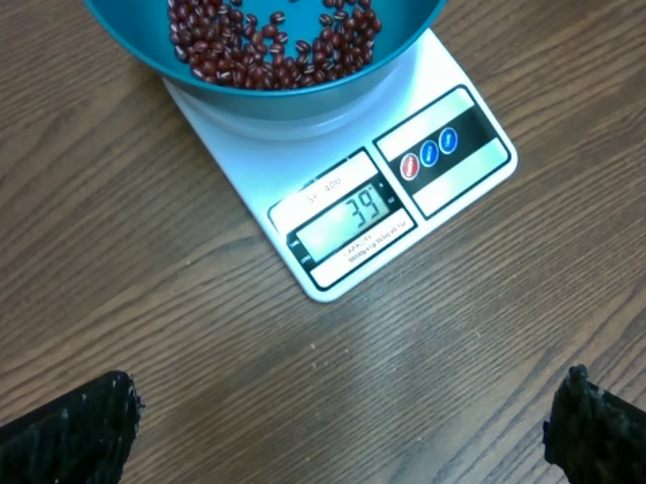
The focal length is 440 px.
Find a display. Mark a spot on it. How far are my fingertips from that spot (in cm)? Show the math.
Where the fingertips would meet: pixel (347, 398), depth ≈ 9.5 cm
Display: pixel (345, 221), depth ≈ 24.6 cm
Forward = object depth - fingertip depth = 24.6 - 9.5 = 15.1 cm
Right of the fingertips ≈ -0.3 cm
Down from the fingertips ≈ -4.6 cm
Distance = sqrt(forward^2 + right^2 + down^2) = sqrt(15.1^2 + (-0.3)^2 + (-4.6)^2) = 15.8 cm
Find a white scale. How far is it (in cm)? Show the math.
Location: (351, 179)
Opposite edges: (242, 197), (450, 55)
Apparent size = sqrt((450 - 242)^2 + (197 - 55)^2) = 252 px
Physical size ≈ 15.0 cm
Distance from the camera = focal length * physical size / apparent size = 440 * 15.0 / 252 = 26.2 cm
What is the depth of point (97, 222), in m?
0.255
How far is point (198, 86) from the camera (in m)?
0.165
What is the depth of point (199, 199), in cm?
26.1
